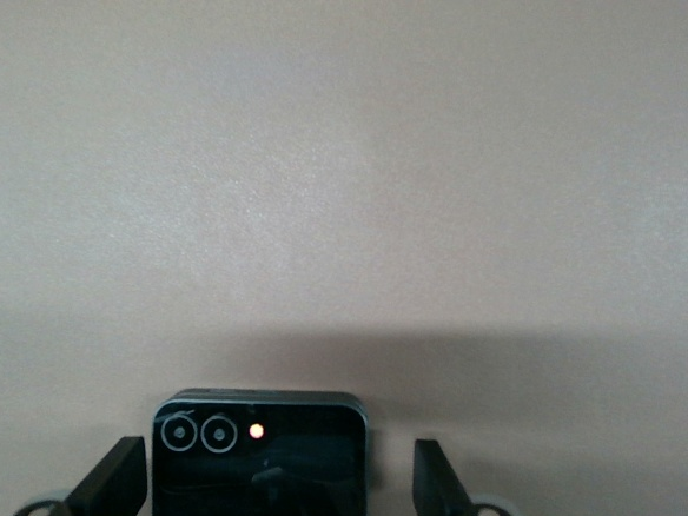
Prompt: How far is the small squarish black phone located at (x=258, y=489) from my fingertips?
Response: 0.8 inches

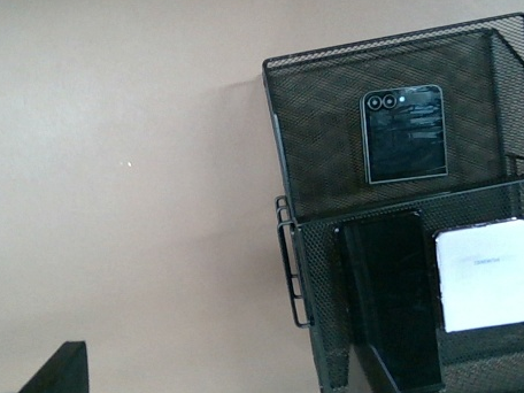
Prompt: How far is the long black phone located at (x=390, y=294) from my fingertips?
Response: 9.1 inches

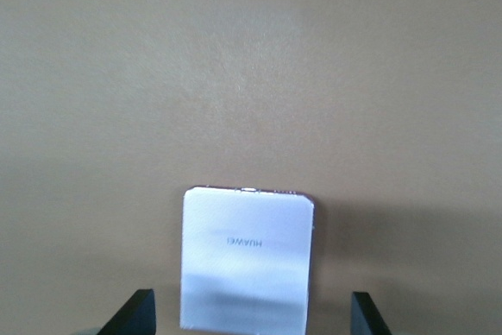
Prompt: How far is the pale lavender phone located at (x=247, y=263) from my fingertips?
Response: 1.1 inches

